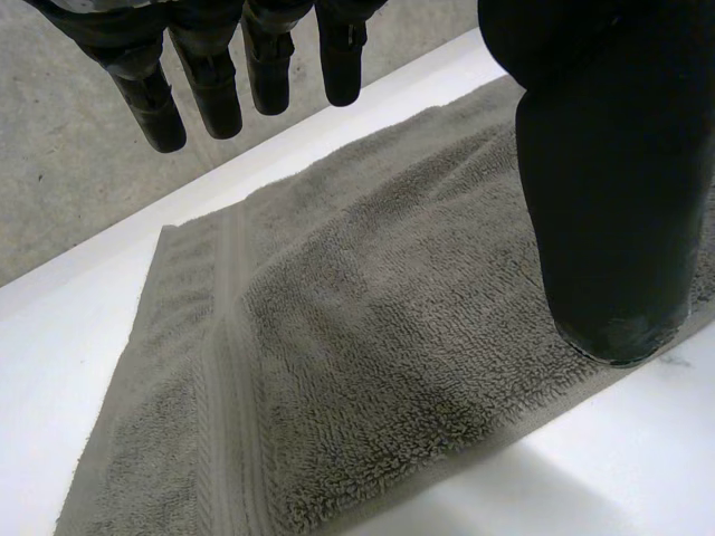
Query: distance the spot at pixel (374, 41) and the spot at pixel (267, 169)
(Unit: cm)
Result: 36.6 centimeters.
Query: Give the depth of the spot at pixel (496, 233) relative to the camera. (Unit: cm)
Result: 26.8 centimeters.
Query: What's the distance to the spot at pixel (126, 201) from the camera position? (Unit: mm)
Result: 648 millimeters.
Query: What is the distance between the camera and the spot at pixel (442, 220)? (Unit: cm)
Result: 28.8 centimeters.
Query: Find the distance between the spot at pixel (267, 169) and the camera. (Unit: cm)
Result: 62.7 centimeters.
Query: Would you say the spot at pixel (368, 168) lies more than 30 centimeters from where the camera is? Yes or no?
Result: Yes.
